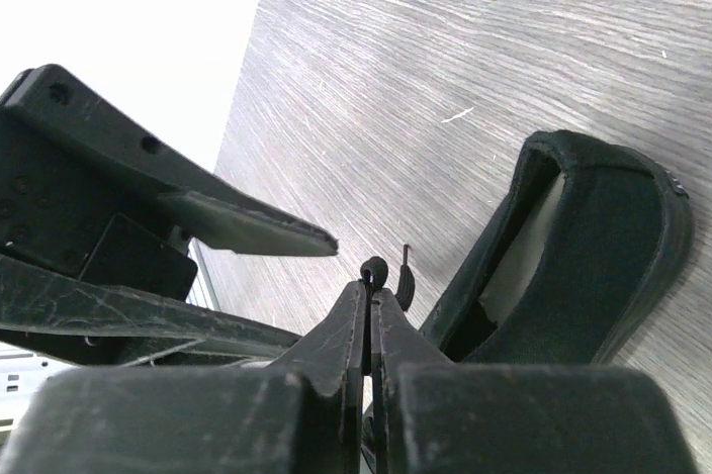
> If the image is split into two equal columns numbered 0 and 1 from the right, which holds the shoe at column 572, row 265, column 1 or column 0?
column 0
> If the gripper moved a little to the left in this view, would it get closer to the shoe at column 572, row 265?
no
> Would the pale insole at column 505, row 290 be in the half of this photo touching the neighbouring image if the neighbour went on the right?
yes
